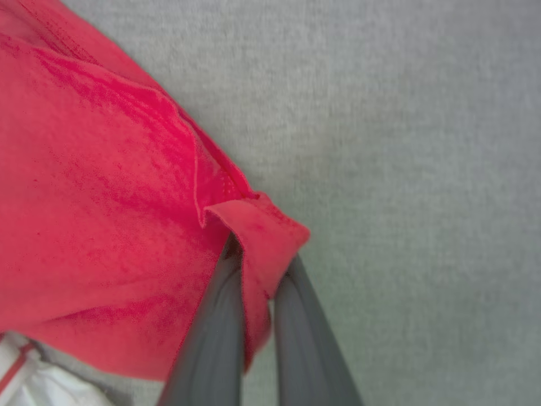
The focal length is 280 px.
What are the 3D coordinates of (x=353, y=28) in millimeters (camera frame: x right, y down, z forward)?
(41, -87, 136)

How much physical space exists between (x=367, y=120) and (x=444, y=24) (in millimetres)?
68

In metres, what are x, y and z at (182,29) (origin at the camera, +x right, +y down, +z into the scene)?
(-0.043, -0.085, 0.130)

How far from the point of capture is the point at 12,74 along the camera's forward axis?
0.125 metres

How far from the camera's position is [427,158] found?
136 mm

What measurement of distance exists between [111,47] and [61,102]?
3.6cm

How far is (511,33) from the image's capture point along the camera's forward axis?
0.144 metres

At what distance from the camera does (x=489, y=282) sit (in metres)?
0.135

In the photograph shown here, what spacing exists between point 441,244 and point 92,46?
0.645ft

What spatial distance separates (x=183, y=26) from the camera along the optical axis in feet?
0.426

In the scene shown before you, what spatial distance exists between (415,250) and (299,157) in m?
0.071

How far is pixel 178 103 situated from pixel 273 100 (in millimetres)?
45

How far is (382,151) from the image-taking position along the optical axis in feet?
0.441

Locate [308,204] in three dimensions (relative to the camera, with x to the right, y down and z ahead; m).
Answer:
(0.018, 0.001, 0.131)

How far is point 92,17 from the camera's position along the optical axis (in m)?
0.129

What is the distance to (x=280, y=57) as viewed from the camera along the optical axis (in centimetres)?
13.2

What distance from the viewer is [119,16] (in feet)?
0.421
